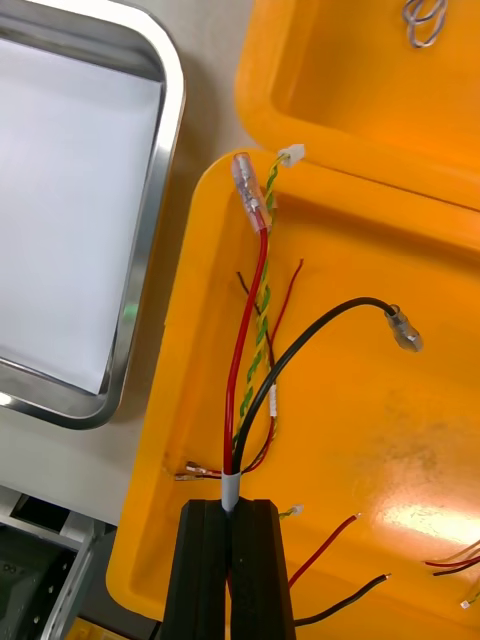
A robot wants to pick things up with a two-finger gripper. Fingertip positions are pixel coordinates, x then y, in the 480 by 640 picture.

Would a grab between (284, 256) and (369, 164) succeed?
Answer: No

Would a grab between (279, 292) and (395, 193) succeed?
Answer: No

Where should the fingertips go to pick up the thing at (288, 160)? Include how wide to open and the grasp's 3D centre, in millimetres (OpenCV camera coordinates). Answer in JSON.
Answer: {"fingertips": [[220, 221], [348, 110]], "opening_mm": 70, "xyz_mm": [21, -65, 170]}

